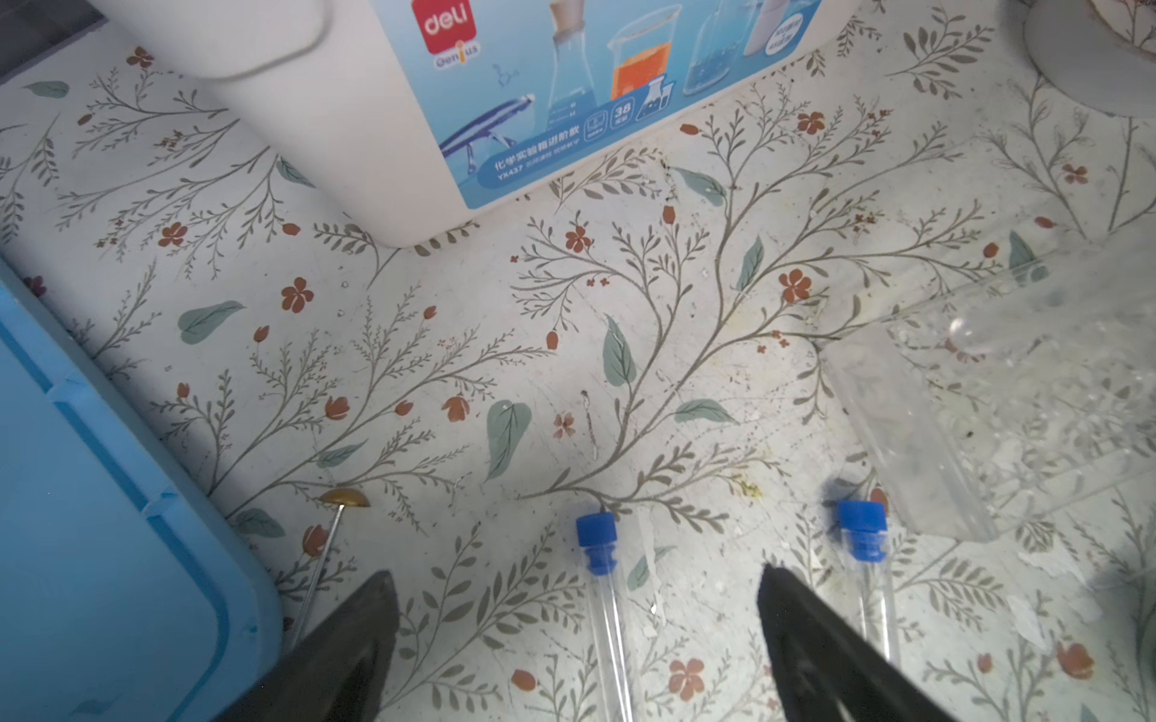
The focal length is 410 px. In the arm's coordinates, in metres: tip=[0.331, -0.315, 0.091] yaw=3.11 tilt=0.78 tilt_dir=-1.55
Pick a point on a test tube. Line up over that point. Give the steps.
Test tube: pixel (596, 524)
Where the gripper would land: (583, 557)
Error right in the image ≈ 0.006 m
Error up in the image ≈ 0.011 m
Image right, in the arm's axes = (cos(yaw), sin(yaw)) = (cos(3.11), sin(3.11)) = (-1.000, 0.032)
Image up, in the arm's axes = (-sin(yaw), cos(yaw)) = (-0.032, -1.000)
Move = error right × image right + error up × image up = 0.006 × (-1.000, 0.032) + 0.011 × (-0.032, -1.000) = (-0.006, -0.011) m
New position = tip + move = (0.331, -0.315) + (-0.006, -0.011) = (0.325, -0.326) m
Length of the move = √((-0.006)² + (-0.011)²) = 0.013 m
Lined up to begin with (within 0.02 m)? 0.013 < 0.02, so yes
